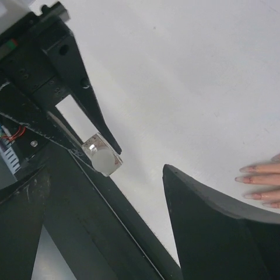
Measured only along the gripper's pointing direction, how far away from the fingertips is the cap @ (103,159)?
Roughly 3.0 centimeters ahead of the tips.
